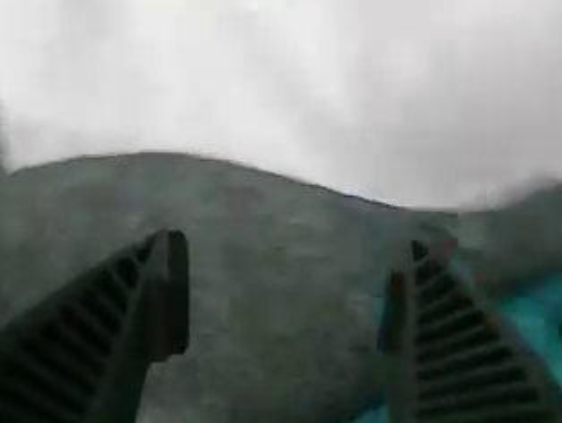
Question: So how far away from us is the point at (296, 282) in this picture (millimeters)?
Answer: About 216 mm from the camera.

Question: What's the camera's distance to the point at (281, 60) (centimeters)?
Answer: Depth: 18.0 cm.

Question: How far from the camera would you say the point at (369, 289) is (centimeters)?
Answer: Roughly 21.6 cm from the viewpoint.

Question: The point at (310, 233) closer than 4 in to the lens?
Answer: no

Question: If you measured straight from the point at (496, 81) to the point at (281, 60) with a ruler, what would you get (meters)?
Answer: They're about 0.048 m apart.

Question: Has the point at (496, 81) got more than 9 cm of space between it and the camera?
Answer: yes

